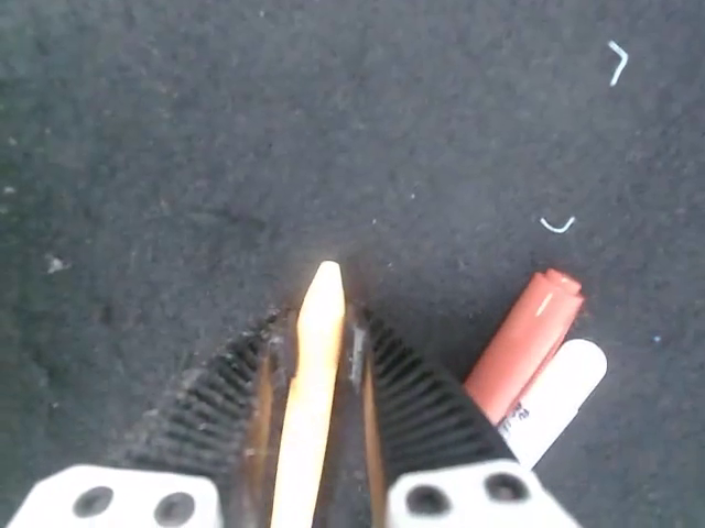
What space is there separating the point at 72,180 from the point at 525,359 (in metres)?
0.107

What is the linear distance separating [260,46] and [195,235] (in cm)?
4.2

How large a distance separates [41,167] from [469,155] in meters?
0.089

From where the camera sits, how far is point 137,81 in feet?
0.323

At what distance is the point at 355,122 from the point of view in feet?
0.336

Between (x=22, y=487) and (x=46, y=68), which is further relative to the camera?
(x=22, y=487)

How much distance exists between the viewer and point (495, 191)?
4.26 inches

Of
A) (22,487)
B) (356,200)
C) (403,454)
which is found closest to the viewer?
(403,454)

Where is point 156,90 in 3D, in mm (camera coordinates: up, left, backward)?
(33, 37, -99)

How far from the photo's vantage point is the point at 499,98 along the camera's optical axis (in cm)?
10.1

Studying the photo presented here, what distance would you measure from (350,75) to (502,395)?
0.080 meters

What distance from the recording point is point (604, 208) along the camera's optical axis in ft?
0.361

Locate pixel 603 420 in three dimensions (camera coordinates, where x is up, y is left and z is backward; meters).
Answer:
(-0.043, -0.067, -0.131)

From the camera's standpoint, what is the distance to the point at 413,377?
0.332ft

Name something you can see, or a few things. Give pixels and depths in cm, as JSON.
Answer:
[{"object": "marker", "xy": [520, 344], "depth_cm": 11.5}, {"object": "white pen", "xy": [564, 394], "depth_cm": 11.9}, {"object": "pencil", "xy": [306, 418], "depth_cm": 12.2}]

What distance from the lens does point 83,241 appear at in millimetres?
110

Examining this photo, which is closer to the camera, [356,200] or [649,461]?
[356,200]

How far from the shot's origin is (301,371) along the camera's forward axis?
0.389 ft
